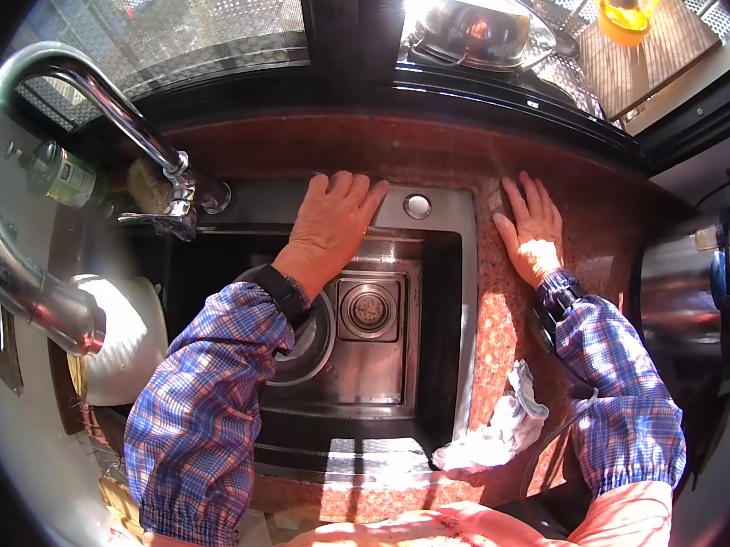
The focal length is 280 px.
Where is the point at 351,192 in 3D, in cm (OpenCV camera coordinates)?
(-1.6, -9.3, 31.3)

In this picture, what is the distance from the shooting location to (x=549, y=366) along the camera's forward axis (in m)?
0.345

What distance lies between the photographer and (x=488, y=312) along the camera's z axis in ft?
1.167

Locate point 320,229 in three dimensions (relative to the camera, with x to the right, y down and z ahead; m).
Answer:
(-0.049, -0.048, 0.300)

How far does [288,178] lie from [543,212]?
38.1 centimetres

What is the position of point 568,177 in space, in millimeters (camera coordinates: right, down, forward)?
(359, -169, 379)

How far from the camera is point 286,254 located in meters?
0.291

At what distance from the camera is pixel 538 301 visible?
32.4 centimetres

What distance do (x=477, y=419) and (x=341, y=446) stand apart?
237 mm

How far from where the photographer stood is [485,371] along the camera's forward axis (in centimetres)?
34.7

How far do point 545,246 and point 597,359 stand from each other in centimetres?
17.8

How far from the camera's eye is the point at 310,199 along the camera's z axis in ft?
0.996

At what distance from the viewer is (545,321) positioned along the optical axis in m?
0.301

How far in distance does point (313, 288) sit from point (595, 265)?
1.504 ft

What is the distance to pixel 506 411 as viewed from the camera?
0.328m

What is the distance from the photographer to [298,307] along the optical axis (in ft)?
0.911

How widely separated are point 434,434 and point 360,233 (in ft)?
1.223

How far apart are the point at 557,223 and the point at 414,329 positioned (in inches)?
13.38
